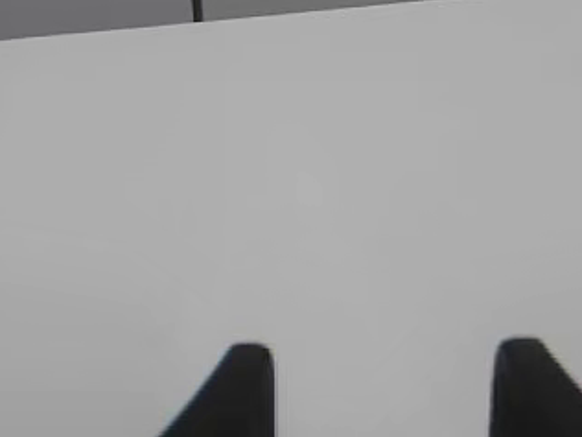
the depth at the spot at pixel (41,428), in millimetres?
300

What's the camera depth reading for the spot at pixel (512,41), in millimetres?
485

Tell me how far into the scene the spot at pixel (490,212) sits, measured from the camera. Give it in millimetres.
379

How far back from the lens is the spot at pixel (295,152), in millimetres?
405

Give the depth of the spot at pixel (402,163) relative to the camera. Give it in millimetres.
401

